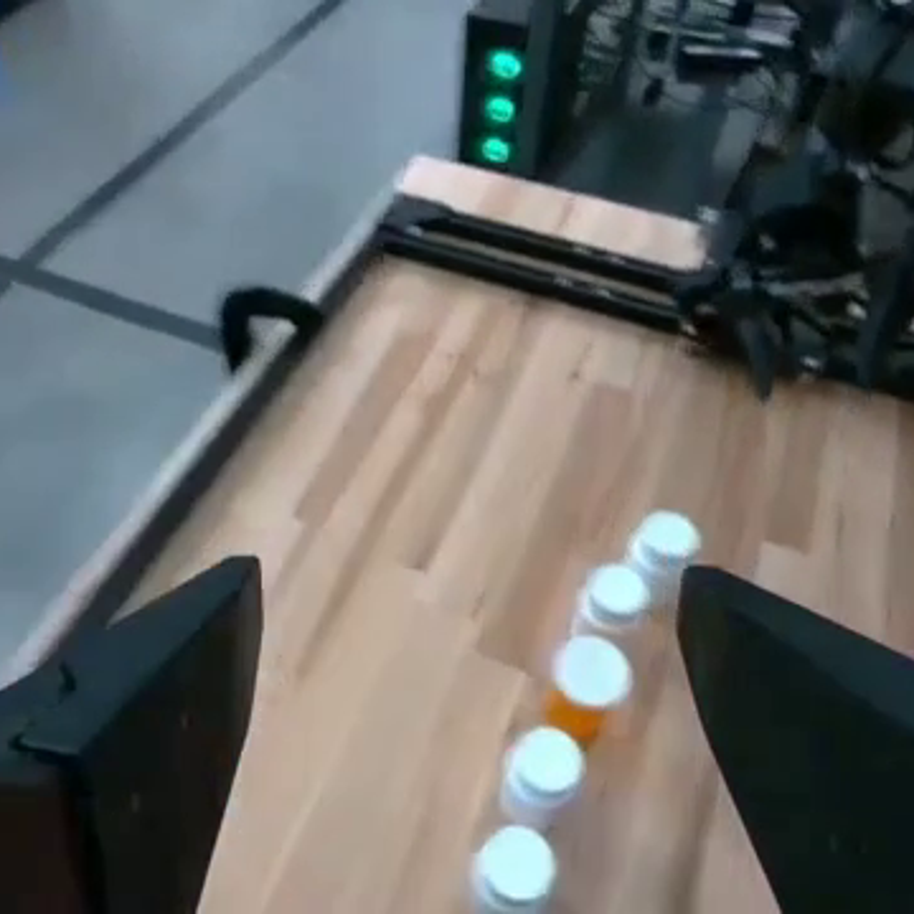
| the white bottle at column 542, row 783 vertical offset from gripper line, tool frame | 25 centimeters down |
| the white bottle at column 542, row 783 offset left or right of the gripper | 6 centimeters right |
| forward gap from the gripper tips along the approach axis to the white bottle at column 542, row 783 | 26 centimeters |
